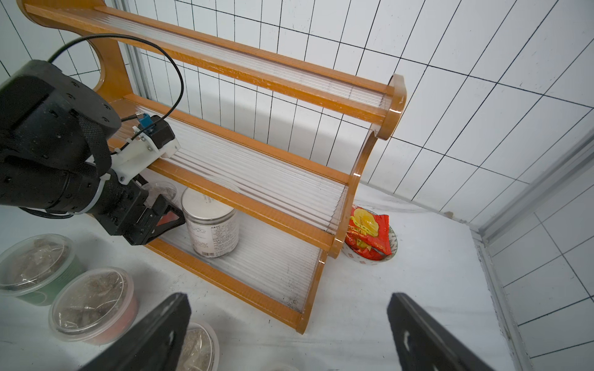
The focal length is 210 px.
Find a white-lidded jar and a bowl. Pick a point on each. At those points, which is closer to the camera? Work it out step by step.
White-lidded jar: at (211, 218), depth ≈ 29.9 cm
Bowl: at (93, 311), depth ≈ 25.1 cm
Comparison: 25.1 < 29.9
Closer to the camera: bowl
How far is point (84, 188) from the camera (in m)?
0.213
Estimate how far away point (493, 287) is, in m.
0.452
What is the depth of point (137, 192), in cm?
26.0
